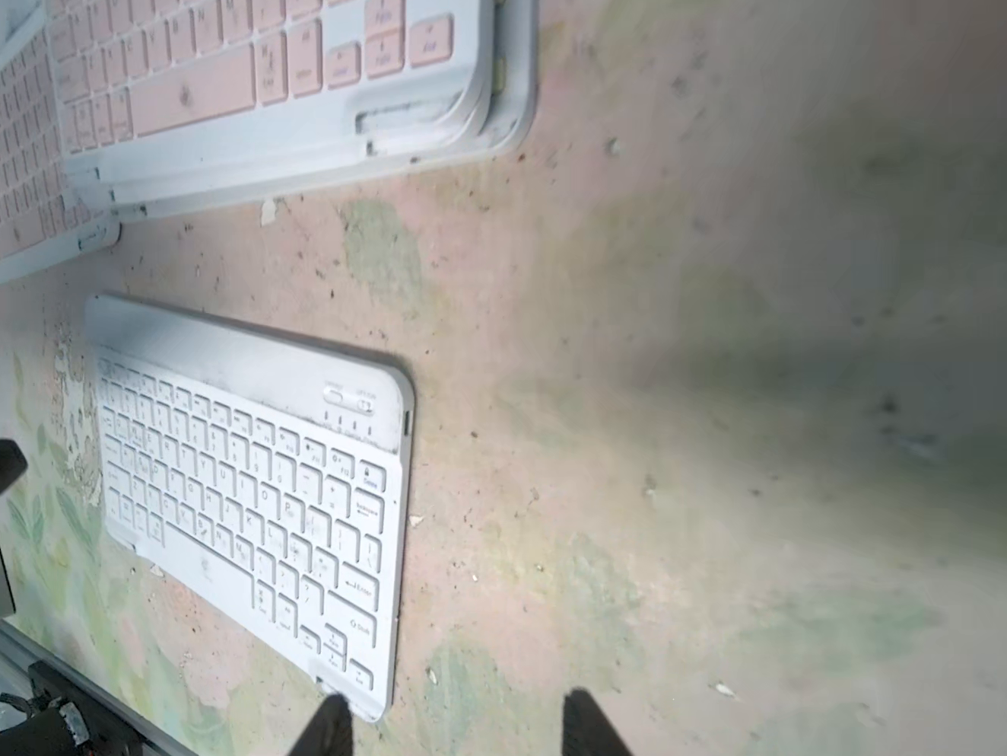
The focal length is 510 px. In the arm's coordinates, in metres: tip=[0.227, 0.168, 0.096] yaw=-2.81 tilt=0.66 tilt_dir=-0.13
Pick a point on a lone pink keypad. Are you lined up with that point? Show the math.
Lone pink keypad: at (8, 145)
Where the gripper would land if lowered vertically: (600, 547)
Gap right in the picture ≈ -0.408 m
Gap up in the picture ≈ 0.172 m
Picture right, in the arm's axes = (cos(yaw), sin(yaw)) = (cos(-2.81), sin(-2.81)) = (-0.946, -0.326)
Picture up, in the arm's axes = (-sin(yaw), cos(yaw)) = (0.326, -0.946)
Move = gap right × picture right + gap up × picture up = -0.408 × (-0.946, -0.326) + 0.172 × (0.326, -0.946) = (0.442, -0.030) m
New position = tip + move = (0.227, 0.168) + (0.442, -0.030) = (0.669, 0.138) m
Distance to move = √(0.442² + (-0.030)²) = 0.443 m
Lined up (within 0.02 m)? 0.443 ≥ 0.02, so no
